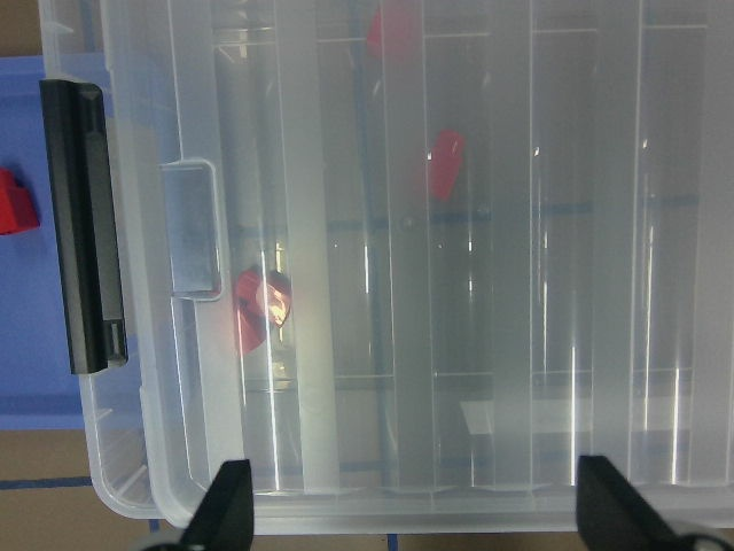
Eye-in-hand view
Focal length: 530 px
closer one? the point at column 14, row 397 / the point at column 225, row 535 The point at column 225, row 535.
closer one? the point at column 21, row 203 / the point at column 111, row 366 The point at column 111, row 366.
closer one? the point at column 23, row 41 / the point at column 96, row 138 The point at column 96, row 138.
